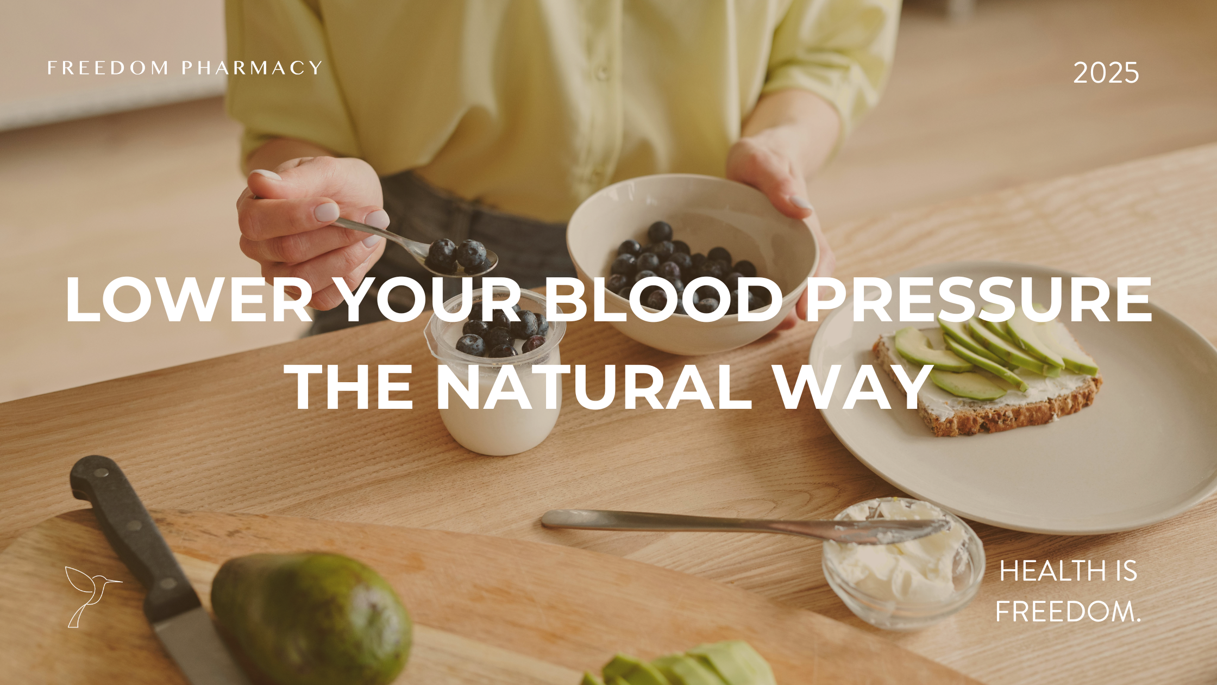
The beige ceramic bowl @ column 702, row 232 is how far from the avocado toast @ column 1003, row 375? Round it. -> Roughly 22 cm
How far is the yogurt jar @ column 504, row 413 from the glass bowl of cream cheese @ column 905, row 568? Round it. -> Roughly 23 cm
Is distance camera to the slice of bread @ column 993, row 409 smaller than 200 cm? Reply YES or NO. -> YES
